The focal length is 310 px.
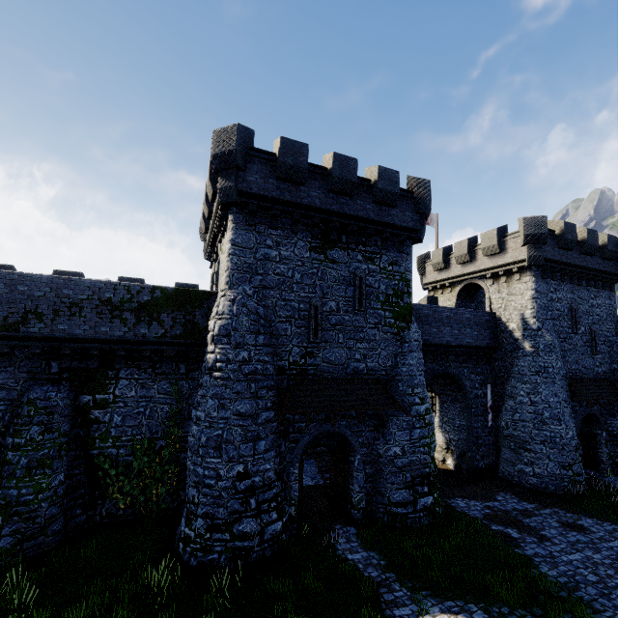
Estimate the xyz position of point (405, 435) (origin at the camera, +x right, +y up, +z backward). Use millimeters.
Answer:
(4572, -5996, -14703)

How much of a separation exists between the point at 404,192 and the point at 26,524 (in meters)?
21.1

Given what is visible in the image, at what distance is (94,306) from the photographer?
13359 millimetres

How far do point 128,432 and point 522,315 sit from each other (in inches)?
959

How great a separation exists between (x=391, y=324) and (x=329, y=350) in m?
3.76

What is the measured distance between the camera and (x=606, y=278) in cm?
2327

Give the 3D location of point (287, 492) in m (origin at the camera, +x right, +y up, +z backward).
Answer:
(-0.92, -7.75, -13.02)

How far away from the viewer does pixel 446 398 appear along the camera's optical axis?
2338cm

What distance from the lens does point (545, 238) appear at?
66.0 ft

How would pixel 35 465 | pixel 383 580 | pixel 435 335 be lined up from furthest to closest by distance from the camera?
1. pixel 435 335
2. pixel 35 465
3. pixel 383 580

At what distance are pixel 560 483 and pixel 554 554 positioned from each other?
7.62 m

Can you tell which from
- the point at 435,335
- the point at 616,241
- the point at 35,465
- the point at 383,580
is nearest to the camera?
the point at 383,580

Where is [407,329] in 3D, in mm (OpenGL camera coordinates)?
(5159, -1093, -16266)

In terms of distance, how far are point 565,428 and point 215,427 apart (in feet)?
67.0

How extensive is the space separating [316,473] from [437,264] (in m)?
19.8

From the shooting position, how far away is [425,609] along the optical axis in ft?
30.4

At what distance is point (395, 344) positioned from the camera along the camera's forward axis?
15.9 metres

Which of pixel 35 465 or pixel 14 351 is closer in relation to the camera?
pixel 35 465

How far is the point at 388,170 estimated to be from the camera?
15.6 metres

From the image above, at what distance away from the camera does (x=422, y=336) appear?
20.1 metres

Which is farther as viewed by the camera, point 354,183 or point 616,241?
point 616,241

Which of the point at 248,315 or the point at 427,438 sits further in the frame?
the point at 427,438

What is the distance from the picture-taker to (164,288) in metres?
14.5
